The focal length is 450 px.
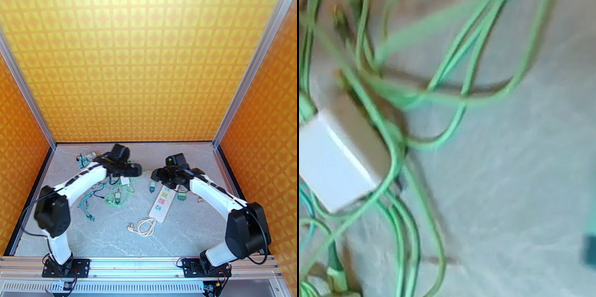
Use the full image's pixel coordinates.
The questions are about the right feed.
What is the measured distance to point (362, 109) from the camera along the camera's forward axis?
0.272 metres

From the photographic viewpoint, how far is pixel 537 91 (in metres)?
0.206

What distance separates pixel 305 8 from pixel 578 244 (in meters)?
0.270

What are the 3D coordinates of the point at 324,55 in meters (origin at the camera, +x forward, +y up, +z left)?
(0.308, 0.068, 0.090)

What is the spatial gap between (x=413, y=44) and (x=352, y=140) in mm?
67

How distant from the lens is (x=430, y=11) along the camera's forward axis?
0.246m

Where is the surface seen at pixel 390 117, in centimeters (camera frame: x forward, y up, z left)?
(26.5, 1.9, 3.4)

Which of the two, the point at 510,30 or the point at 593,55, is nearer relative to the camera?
the point at 593,55

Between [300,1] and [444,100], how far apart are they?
0.585 ft

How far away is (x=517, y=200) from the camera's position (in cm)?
21.2

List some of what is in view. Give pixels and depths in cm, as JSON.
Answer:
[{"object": "white adapter", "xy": [334, 155], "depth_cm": 23.2}]

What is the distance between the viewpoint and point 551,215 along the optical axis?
0.201 m

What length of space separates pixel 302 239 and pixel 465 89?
188 mm

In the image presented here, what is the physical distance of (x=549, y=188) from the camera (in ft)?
0.663

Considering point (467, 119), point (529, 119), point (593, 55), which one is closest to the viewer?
point (593, 55)

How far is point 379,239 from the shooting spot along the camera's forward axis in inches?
10.75

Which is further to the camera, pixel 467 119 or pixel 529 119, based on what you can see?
pixel 467 119

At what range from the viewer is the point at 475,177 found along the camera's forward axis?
0.227 meters
